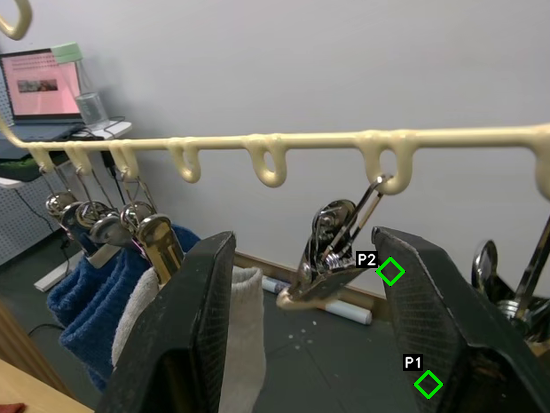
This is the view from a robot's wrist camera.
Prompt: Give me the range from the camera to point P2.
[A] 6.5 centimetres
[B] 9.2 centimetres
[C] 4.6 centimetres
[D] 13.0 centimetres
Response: B

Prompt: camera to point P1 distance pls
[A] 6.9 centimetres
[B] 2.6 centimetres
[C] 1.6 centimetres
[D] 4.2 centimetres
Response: A

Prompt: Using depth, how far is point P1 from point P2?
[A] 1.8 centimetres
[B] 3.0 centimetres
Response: B

